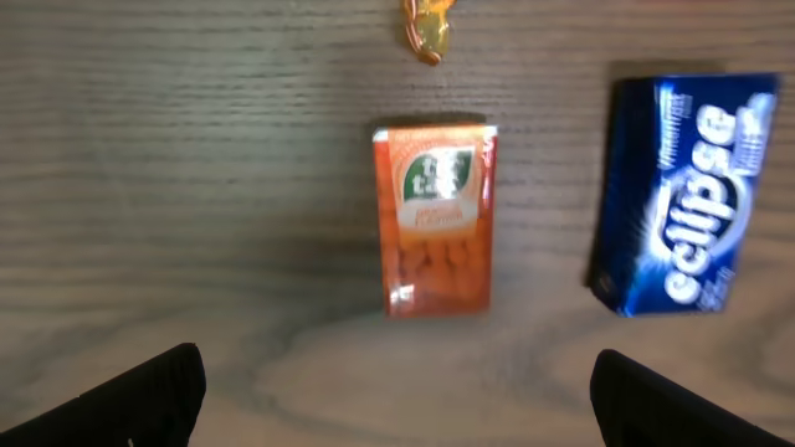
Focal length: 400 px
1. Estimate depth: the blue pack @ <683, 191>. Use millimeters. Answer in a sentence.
The distance between the lens and the blue pack @ <683, 191> is 118 mm.
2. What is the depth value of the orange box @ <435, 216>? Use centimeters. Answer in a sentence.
The range from the camera to the orange box @ <435, 216> is 12.4 cm.
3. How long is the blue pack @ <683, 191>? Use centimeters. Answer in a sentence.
The true length of the blue pack @ <683, 191>, not its pixel size, is 7.3 cm.
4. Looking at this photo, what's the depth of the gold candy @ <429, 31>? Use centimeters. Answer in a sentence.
Along the camera's viewing axis, the gold candy @ <429, 31> is 12.1 cm out.
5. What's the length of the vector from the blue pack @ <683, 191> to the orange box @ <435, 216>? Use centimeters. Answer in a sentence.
The distance separating the blue pack @ <683, 191> and the orange box @ <435, 216> is roughly 7.3 cm.
